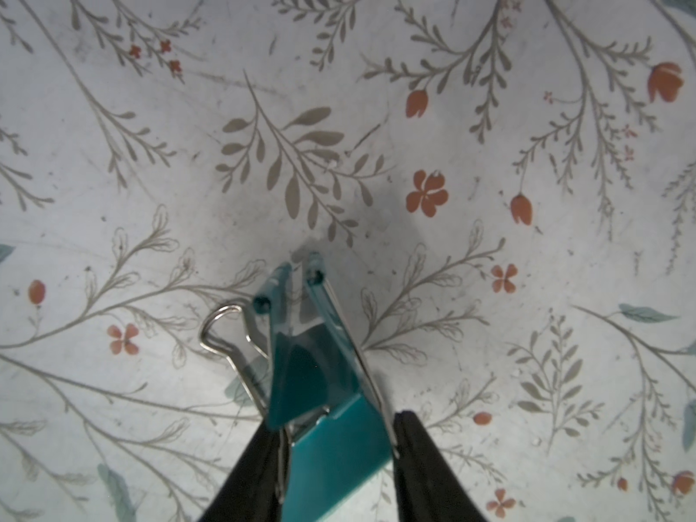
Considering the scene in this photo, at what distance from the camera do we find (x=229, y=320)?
108 millimetres

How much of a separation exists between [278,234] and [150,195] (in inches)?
1.85

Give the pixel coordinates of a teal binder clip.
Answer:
(316, 389)

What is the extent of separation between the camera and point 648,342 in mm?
131

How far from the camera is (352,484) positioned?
10.0 centimetres

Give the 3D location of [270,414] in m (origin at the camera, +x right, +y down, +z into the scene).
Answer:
(-0.022, 0.040, 0.081)

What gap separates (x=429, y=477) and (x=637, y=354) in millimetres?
124

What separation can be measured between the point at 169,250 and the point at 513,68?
14.4 cm

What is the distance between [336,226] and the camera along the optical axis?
4.35 inches

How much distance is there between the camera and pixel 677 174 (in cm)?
12.6

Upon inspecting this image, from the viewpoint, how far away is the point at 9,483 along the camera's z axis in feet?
0.341

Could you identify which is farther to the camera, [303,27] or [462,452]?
[462,452]

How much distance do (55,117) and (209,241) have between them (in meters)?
0.064

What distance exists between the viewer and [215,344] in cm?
10.8

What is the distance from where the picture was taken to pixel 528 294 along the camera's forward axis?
0.123m

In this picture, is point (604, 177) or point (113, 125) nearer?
point (113, 125)

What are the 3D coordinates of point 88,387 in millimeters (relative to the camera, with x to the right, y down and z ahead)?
(-96, 44, 104)
